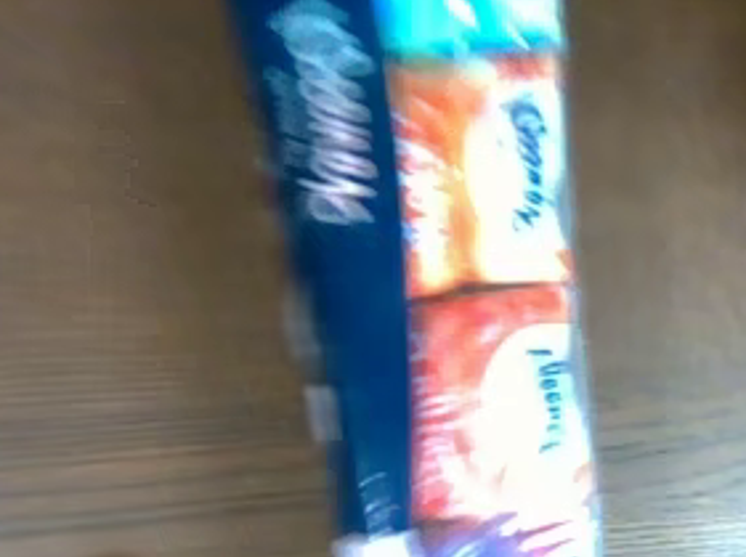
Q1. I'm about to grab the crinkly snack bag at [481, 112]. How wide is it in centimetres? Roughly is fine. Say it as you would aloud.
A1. four centimetres

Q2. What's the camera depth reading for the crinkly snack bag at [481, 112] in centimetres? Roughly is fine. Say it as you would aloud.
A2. twenty centimetres

